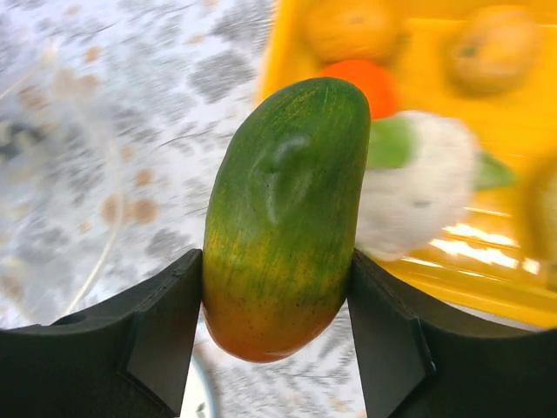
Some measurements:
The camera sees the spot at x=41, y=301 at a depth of 44.0 cm.
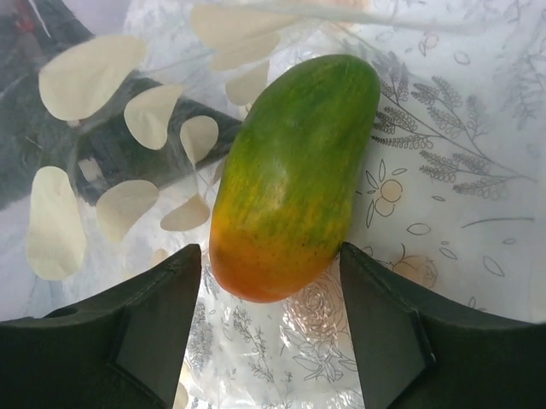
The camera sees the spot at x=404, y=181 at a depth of 15.1 cm.
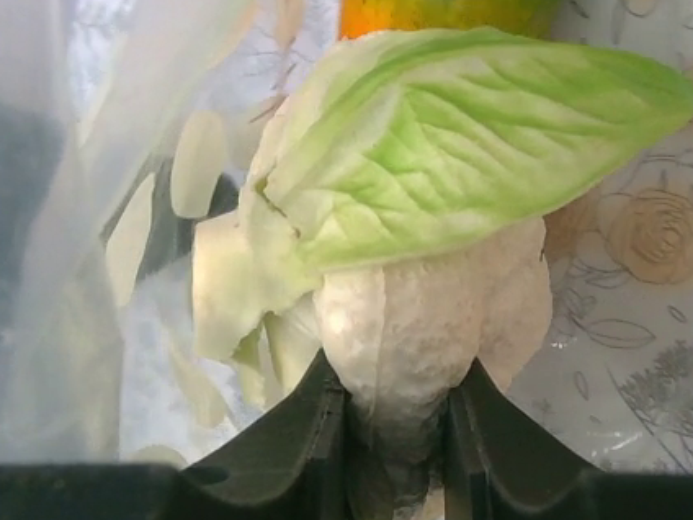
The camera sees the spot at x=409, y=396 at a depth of 11.3 cm.
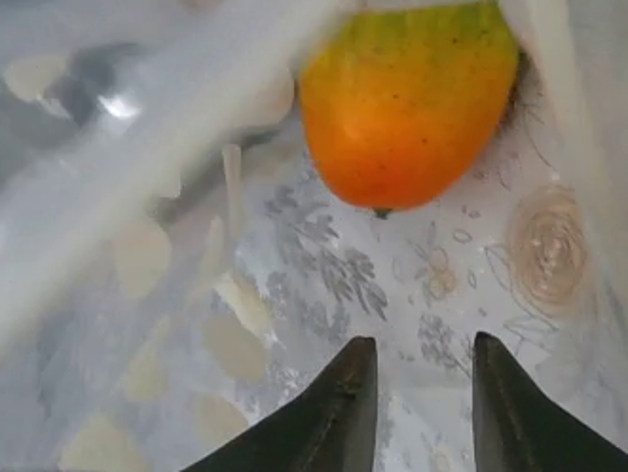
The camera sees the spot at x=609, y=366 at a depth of 19.4 cm.
